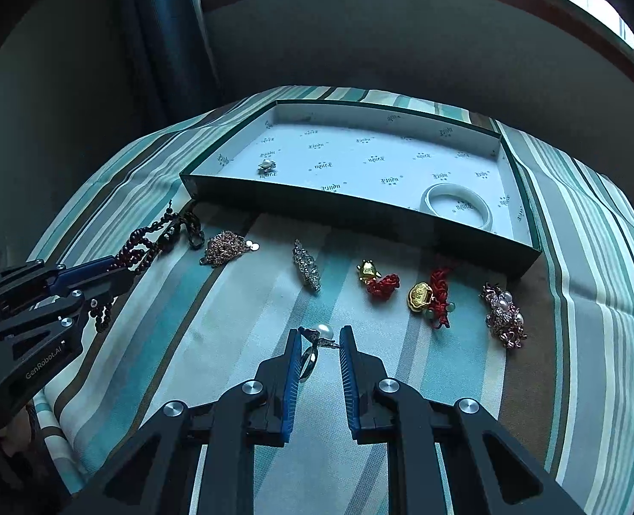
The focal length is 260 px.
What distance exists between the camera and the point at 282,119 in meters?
0.363

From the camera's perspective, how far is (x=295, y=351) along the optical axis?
10.2 cm

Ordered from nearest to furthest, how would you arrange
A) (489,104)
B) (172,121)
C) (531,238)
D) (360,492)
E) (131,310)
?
(360,492) < (531,238) < (131,310) < (489,104) < (172,121)

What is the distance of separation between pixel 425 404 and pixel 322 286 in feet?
0.396

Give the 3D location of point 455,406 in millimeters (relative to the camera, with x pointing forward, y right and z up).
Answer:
(63, 43, -46)

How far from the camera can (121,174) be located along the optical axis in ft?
1.163

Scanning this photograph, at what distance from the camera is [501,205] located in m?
0.216

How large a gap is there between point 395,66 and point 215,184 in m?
0.693

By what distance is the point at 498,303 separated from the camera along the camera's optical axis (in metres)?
0.135

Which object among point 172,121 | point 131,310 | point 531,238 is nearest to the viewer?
point 531,238

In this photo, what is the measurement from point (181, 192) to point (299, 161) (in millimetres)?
145

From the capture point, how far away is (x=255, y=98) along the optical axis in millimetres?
536

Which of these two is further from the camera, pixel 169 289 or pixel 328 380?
pixel 169 289

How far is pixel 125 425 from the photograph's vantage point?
0.120 metres

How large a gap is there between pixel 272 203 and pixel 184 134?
338 mm

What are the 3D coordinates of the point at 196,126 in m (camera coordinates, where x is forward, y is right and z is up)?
(0.485, -0.268, 0.295)

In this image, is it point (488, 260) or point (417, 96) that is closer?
point (488, 260)

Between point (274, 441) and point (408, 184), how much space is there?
0.793 feet

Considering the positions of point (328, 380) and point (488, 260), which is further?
point (488, 260)

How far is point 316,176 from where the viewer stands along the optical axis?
259mm

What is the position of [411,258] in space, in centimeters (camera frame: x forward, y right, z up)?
(18.7, 7.1, 0.0)

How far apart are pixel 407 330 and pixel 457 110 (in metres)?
0.495

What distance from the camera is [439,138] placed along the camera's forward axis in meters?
0.295
